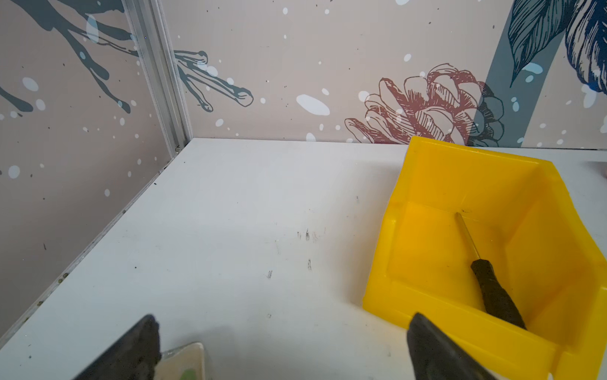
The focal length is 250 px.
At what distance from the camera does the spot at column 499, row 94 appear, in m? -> around 0.443 meters
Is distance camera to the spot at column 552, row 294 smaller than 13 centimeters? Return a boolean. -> false
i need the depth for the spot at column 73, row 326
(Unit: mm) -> around 198 millimeters
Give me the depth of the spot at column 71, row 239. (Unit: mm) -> around 298 millimeters
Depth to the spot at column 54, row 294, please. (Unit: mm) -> around 219 millimeters
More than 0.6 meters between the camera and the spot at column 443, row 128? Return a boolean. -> false
